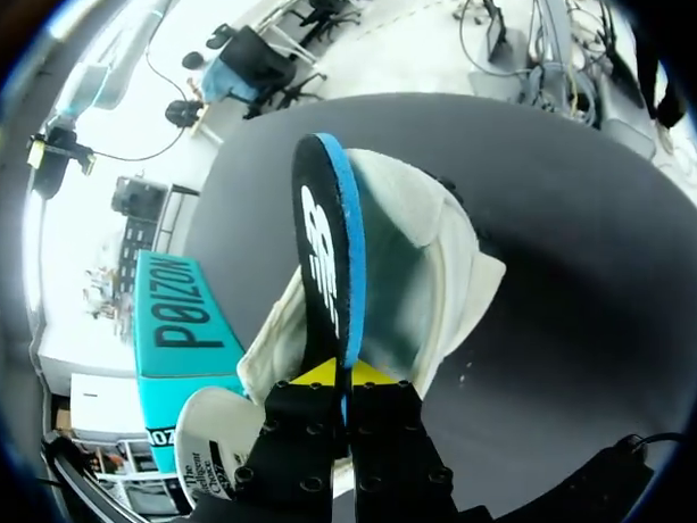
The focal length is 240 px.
Input: Which is farther out, the surface at 173,268 or the shoe near 436,264?
Output: The surface at 173,268
Input: distance from camera to the surface at 523,364?
Output: 113 millimeters
Input: What's the distance from my viewpoint to the surface at 239,158?
Output: 462 millimeters
Input: depth check: the surface at 196,114 vs the surface at 469,174, which is farther
Output: The surface at 196,114
Input: between the surface at 339,86 and the surface at 471,408 which is further from camera
Output: The surface at 339,86
